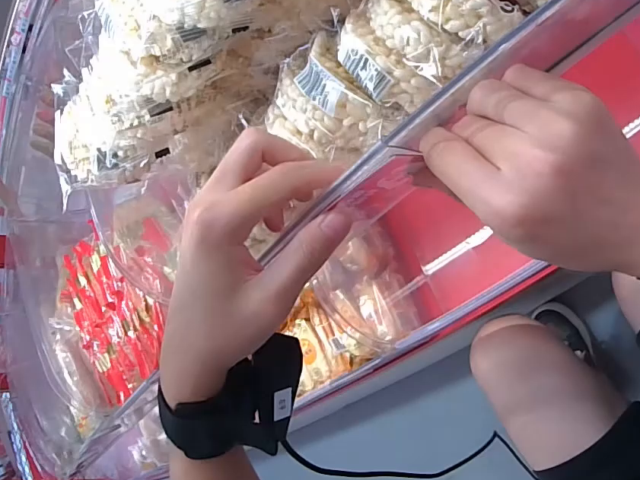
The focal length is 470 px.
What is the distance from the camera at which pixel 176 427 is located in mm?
224

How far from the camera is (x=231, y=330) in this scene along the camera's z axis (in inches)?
8.22

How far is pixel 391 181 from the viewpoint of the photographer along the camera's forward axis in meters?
0.226

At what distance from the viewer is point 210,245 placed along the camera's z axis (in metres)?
0.201

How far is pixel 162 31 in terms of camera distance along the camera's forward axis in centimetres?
21.6

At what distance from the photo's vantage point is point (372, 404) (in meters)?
0.952

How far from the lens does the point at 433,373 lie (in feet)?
2.889

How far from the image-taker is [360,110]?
21.9cm

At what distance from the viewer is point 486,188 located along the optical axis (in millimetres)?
165
